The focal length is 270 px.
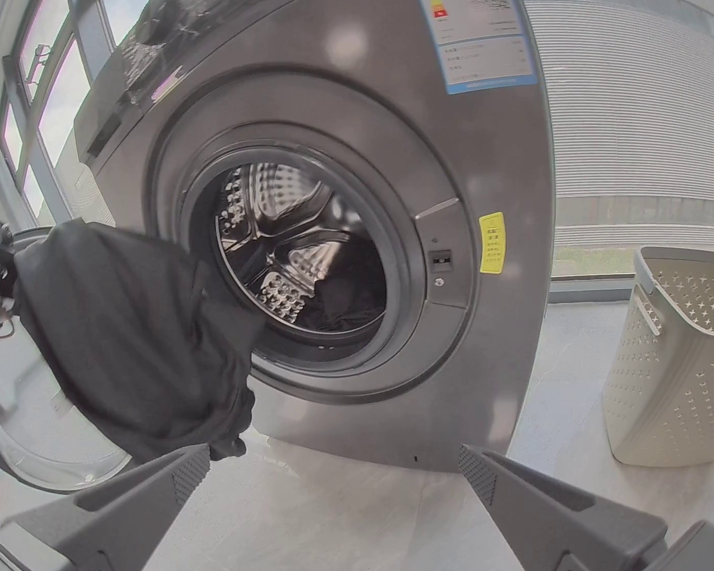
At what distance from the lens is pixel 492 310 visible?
24.8 centimetres

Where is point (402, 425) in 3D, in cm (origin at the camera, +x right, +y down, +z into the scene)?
(7.5, 21.9, 39.1)

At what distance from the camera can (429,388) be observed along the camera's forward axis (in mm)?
329

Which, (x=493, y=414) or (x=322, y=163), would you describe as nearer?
(x=322, y=163)

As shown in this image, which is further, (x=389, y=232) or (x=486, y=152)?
(x=389, y=232)

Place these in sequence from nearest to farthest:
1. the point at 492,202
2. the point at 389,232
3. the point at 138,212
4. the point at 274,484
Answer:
the point at 492,202 → the point at 389,232 → the point at 138,212 → the point at 274,484

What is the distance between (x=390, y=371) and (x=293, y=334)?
0.186 metres

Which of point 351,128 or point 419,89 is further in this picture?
point 351,128

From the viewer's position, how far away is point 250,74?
0.629 feet

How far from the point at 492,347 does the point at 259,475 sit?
60.3 centimetres

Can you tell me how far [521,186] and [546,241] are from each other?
0.051 metres

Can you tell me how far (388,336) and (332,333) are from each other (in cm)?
14.9

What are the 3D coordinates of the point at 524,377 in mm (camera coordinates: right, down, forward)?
(198, 101, 275)

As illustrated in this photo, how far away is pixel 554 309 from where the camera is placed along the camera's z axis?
76.9cm

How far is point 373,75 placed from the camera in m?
0.175

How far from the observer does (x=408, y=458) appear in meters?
0.446

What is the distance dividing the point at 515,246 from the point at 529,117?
10.1 centimetres

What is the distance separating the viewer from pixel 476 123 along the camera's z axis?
17.5 cm

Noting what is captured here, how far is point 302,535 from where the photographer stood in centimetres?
38.7

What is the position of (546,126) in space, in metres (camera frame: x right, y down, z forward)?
(0.138, -0.117, 0.159)

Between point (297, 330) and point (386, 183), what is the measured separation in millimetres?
306

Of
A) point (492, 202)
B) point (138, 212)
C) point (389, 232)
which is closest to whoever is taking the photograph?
point (492, 202)

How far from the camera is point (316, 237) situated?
0.608 m
